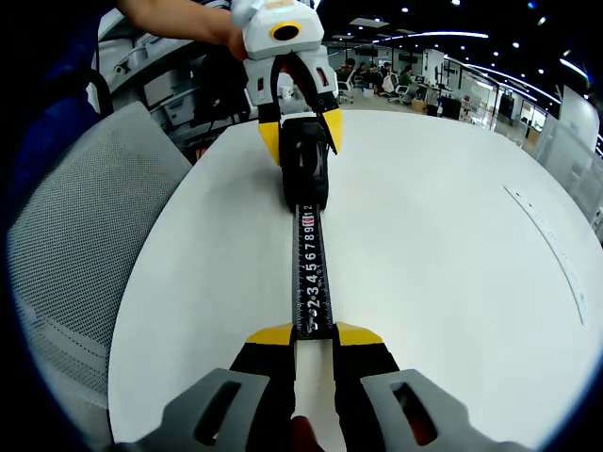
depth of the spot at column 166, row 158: 0.290 m.
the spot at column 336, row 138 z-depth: 0.192 m.
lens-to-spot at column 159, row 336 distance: 0.120 m.
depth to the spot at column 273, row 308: 0.141 m.
